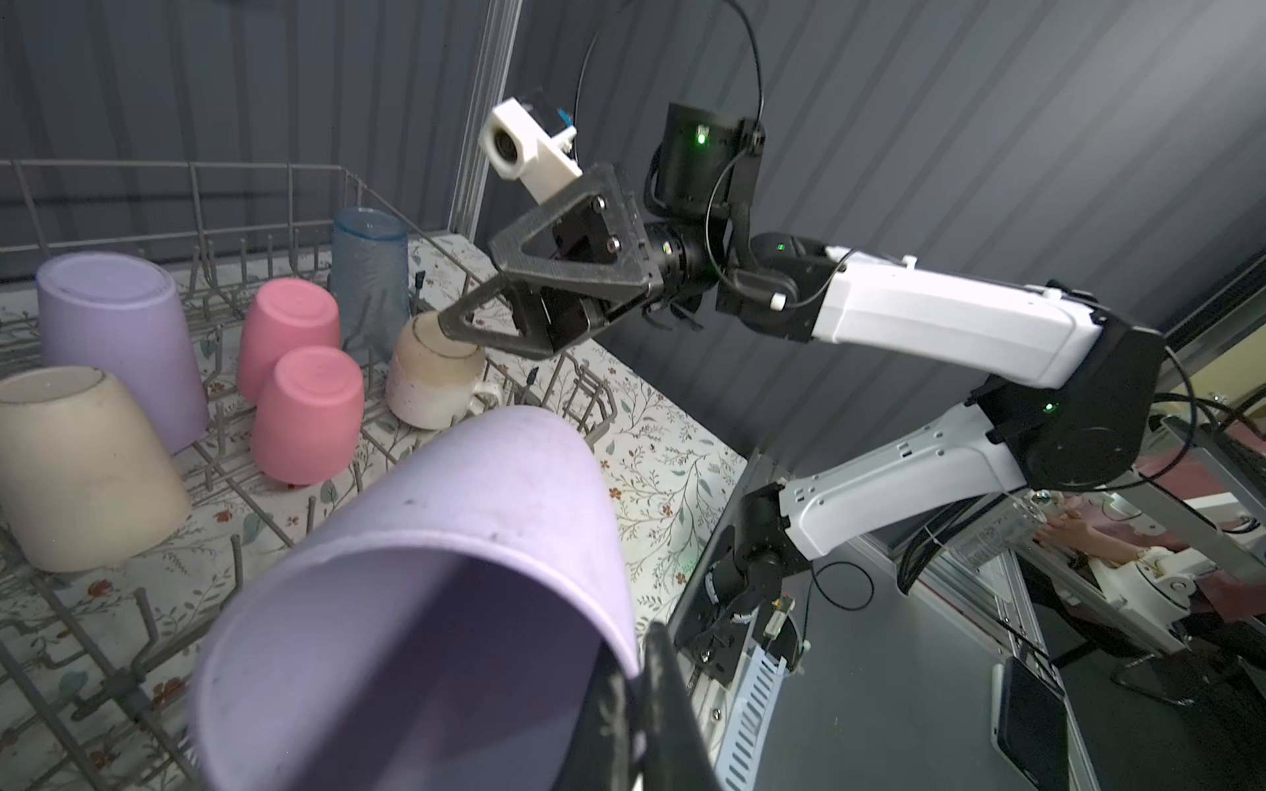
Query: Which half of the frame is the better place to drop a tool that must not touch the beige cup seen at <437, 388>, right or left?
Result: right
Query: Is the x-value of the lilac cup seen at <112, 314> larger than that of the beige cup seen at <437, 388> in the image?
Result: no
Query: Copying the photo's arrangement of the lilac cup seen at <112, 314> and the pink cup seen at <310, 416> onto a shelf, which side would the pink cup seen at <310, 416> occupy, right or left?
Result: right
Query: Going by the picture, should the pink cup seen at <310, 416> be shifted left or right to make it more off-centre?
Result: left
